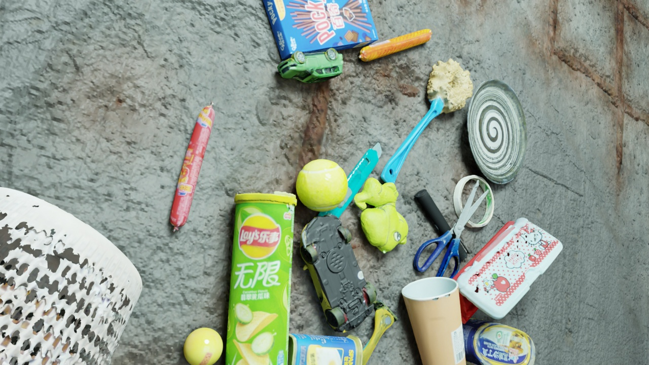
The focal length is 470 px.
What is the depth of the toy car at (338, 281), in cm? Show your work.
Edges: (315, 216), (359, 325)
True span ≈ 14.9 cm
Apparent span = √((359 - 315)² + (325 - 216)²) = 118 px
Distance from the camera = focal length · true span / apparent span = 470 · 14.9 / 118 = 59.3 cm
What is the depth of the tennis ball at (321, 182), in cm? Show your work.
Edges: (321, 159), (321, 212)
True span ≈ 6.6 cm
Apparent span = 212 - 159 = 53 px
Distance from the camera = focal length · true span / apparent span = 470 · 6.6 / 53 = 58.5 cm
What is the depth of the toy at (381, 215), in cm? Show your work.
Edges: (369, 177), (390, 250)
True span ≈ 10.6 cm
Apparent span = √((390 - 369)² + (250 - 177)²) = 76 px
Distance from the camera = focal length · true span / apparent span = 470 · 10.6 / 76 = 65.6 cm
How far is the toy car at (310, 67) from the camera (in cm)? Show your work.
Edges: (277, 69), (343, 63)
True span ≈ 8.6 cm
Apparent span = √((343 - 277)² + (69 - 63)²) = 66 px
Distance from the camera = focal length · true span / apparent span = 470 · 8.6 / 66 = 61.2 cm
